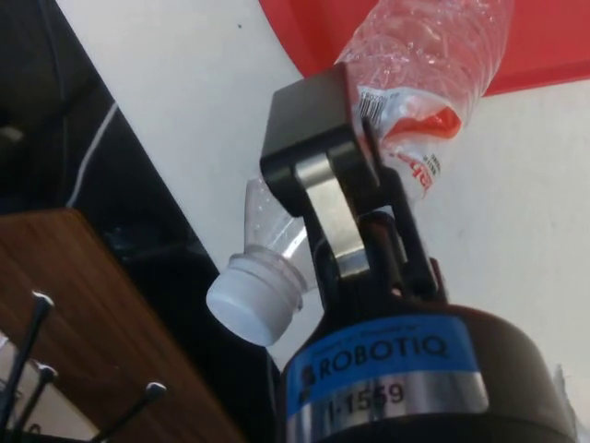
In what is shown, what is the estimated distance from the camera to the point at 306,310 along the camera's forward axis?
0.708 meters

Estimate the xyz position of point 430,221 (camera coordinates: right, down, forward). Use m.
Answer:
(0.132, -0.011, 0.551)

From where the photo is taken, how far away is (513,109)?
0.451 meters

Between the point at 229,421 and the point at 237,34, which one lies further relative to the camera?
the point at 229,421

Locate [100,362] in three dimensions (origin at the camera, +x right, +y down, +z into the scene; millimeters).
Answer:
(-359, 239, 1036)

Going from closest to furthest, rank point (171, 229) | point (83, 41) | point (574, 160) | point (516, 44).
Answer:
1. point (516, 44)
2. point (574, 160)
3. point (83, 41)
4. point (171, 229)

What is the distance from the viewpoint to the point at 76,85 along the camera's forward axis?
5.301 ft

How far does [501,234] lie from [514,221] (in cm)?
2.1

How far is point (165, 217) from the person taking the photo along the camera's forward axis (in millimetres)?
1871

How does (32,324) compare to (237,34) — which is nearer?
(237,34)

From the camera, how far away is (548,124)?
45.2cm

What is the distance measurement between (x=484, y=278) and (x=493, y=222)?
0.078 meters

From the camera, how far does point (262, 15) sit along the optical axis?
456 mm

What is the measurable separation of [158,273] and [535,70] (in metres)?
1.750

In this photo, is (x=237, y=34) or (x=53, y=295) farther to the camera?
(x=53, y=295)

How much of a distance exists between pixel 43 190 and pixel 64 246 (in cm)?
89.3

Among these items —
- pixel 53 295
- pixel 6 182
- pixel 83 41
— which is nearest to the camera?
pixel 83 41

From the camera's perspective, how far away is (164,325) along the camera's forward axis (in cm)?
92.1

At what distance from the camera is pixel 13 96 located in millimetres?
1704

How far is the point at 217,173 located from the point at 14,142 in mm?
1361

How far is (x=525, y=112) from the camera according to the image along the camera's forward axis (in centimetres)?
45.0

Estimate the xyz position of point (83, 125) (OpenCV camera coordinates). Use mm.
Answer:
(-642, -322, 1703)

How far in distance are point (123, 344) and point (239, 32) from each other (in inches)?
26.08
